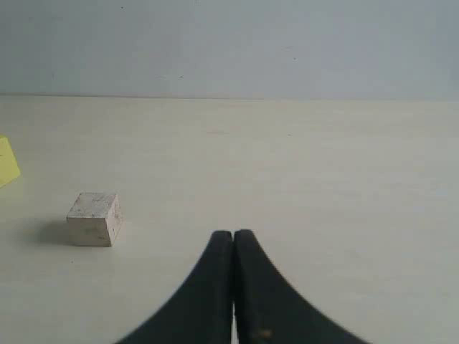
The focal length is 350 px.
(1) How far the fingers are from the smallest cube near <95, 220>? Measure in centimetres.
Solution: Roughly 25.9 cm.
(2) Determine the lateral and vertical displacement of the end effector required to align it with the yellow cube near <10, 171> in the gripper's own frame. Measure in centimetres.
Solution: Left: 27.5 cm; down: 10.1 cm.
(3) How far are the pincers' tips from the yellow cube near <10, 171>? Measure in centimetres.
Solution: Roughly 43.6 cm.
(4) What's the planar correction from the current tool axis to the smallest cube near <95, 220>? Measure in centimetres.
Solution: Left: 12.8 cm; down: 10.2 cm.
